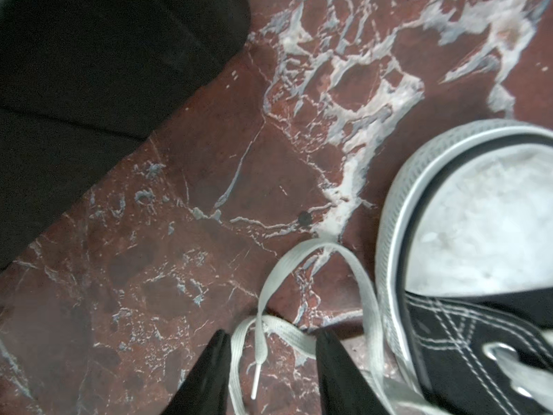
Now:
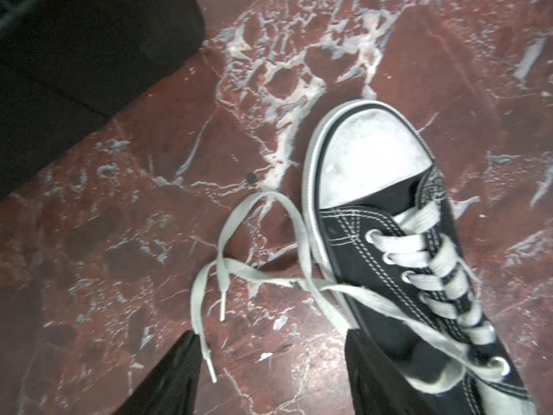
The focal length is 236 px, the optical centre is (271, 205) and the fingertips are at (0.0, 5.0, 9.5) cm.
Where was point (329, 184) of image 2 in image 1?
[426, 260]
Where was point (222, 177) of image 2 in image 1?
[267, 214]
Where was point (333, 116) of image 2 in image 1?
[445, 150]
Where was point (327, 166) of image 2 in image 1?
[426, 234]
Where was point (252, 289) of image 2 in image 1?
[299, 356]
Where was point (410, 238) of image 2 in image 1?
out of view
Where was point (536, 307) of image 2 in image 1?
out of view
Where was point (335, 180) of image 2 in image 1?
[438, 257]
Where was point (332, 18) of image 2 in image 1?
out of view
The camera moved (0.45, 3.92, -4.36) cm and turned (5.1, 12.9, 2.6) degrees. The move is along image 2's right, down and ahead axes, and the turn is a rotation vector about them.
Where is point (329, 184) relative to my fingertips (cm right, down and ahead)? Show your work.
In image 1: (426, 260)
Lens distortion: small
Corrected for the turn = (426, 260) rotated by (-5.1, -12.9, -2.6) degrees = (364, 270)
Shift in y = 270 - 184 = 86 px
Pixels from centre = 270 - 205 = 65 px
Depth = (focal length * move down - pixels from centre * move ahead) / shift = (236 * 3.92 - 65 * (-4.36)) / 86 = (925.12 - (-283.4)) / 86 = 1208.52 / 86 = 14.1 cm
Right of the camera = (x - centre x) * depth / focal length = (329 - 271) * 14.1 / 236 = 3.5 cm
Down from the camera = (y - centre y) * depth / focal length = (184 - 205) * 14.1 / 236 = -1.3 cm
Offset = (right, down, depth) - fingertips = (3.5, -1.3, 14.1) - (0.0, 5.0, 9.5) = (3.5, -6.3, 4.6) cm
Between the fingers? no
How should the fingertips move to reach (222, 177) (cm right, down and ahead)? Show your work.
In image 1: (267, 214)
Lens distortion: small
Corrected for the turn = (267, 214) rotated by (-5.1, -12.9, -2.6) degrees = (213, 237)
Shift in y = 237 - 177 = 60 px
Pixels from centre = 237 - 205 = 32 px
Depth = (focal length * move down - pixels from centre * move ahead) / shift = (236 * 3.92 - 32 * (-4.36)) / 60 = (925.12 - (-139.52)) / 60 = 1064.64 / 60 = 17.7 cm
Right of the camera = (x - centre x) * depth / focal length = (222 - 271) * 17.7 / 236 = -3.7 cm
Down from the camera = (y - centre y) * depth / focal length = (177 - 205) * 17.7 / 236 = -2.1 cm
Offset = (right, down, depth) - fingertips = (-3.7, -2.1, 17.7) - (0.0, 5.0, 9.5) = (-3.7, -7.1, 8.2) cm
Between the fingers? no
